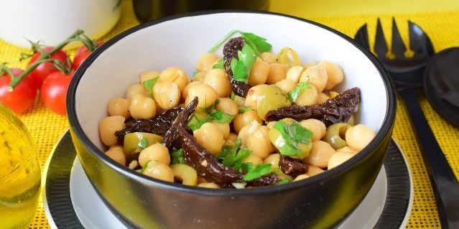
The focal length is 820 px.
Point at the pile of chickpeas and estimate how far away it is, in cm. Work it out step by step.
Position in the image: (241, 123)
Edges: (101, 121), (368, 128)
Apparent span = sqrt((368 - 101)^2 + (128 - 121)^2) = 267 px
Real span ≈ 12.7 cm
Depth = focal length * real span / apparent span = 820 * 12.7 / 267 = 39.0 cm
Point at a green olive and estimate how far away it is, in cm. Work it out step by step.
Position in the image: (282, 143)
Edges: (268, 136), (308, 153)
Apparent span = sqrt((308 - 268)^2 + (153 - 136)^2) = 43 px
Real span ≈ 1.9 cm
Depth = focal length * real span / apparent span = 820 * 1.9 / 43 = 36.2 cm
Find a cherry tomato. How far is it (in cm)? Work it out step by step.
Position in the image: (56, 91)
Edges: (54, 112), (58, 71)
Apparent span = sqrt((58 - 54)^2 + (112 - 71)^2) = 41 px
Real span ≈ 2.4 cm
Depth = focal length * real span / apparent span = 820 * 2.4 / 41 = 48.0 cm
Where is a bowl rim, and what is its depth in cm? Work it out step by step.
Position in the image: (222, 190)
Edges: (67, 110), (394, 115)
Apparent span = sqrt((394 - 67)^2 + (115 - 110)^2) = 327 px
Real span ≈ 13.3 cm
Depth = focal length * real span / apparent span = 820 * 13.3 / 327 = 33.4 cm
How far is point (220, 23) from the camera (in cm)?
42.5
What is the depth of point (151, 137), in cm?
37.3
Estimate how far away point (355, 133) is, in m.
0.359
